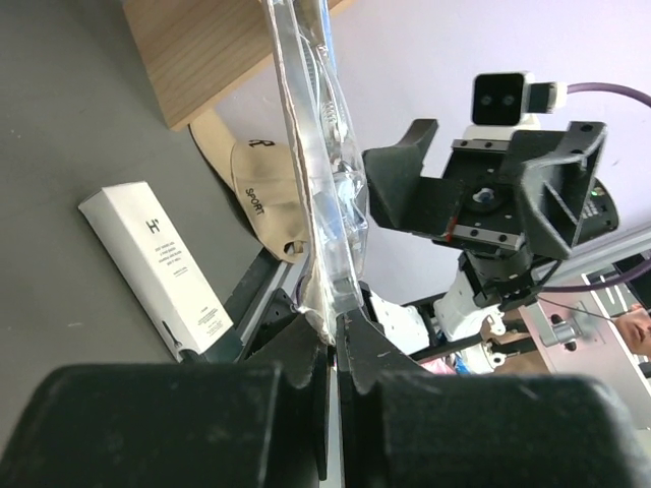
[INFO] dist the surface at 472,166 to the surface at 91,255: 328 millimeters
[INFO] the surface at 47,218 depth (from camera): 315 millimeters
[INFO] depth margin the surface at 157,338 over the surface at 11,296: 89 millimeters
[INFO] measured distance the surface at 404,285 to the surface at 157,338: 523 millimeters
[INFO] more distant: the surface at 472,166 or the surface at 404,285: the surface at 404,285
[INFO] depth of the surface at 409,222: 306 millimeters
